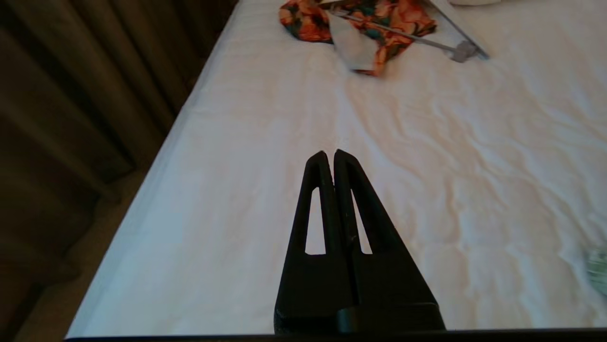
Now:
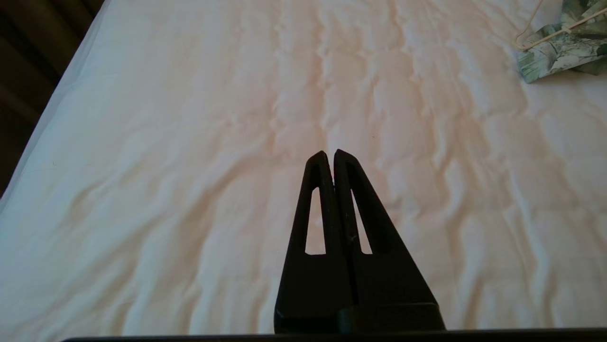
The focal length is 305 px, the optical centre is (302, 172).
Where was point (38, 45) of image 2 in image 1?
[113, 127]
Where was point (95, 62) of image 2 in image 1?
[157, 220]
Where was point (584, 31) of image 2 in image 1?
out of view
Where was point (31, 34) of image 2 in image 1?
[109, 119]
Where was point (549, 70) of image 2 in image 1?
out of view
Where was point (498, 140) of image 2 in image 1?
out of view
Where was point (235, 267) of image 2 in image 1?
out of view
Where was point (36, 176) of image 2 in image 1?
out of view
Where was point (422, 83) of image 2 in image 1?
[478, 303]
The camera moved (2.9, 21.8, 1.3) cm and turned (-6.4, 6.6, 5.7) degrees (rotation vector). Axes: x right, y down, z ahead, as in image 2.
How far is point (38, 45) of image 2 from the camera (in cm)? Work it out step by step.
Match in image 1: (113, 127)
Lens distortion: small
Without the rotation = (113, 127) rotated by (6.4, -6.6, -5.7) degrees = (50, 109)
Parallax in y = 109 - 45 = 64 px
Pixels from centre = 109 - 172 = -63 px
Depth = (focal length * move down - pixels from centre * move ahead) / parallax = (305 * 21.8 - (-63) * 1.3) / 64 = (6649 - (-81.9)) / 64 = 6730.9 / 64 = 105.2 cm
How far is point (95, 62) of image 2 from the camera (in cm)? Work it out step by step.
Match in image 1: (157, 220)
Lens distortion: small
Without the rotation = (157, 220) rotated by (6.4, -6.6, -5.7) degrees = (118, 204)
Parallax in y = 204 - 62 = 142 px
Pixels from centre = 204 - 172 = 32 px
Depth = (focal length * move down - pixels from centre * move ahead) / parallax = (305 * 21.8 - 32 * 1.3) / 142 = (6649 - 41.6) / 142 = 6607.4 / 142 = 46.5 cm
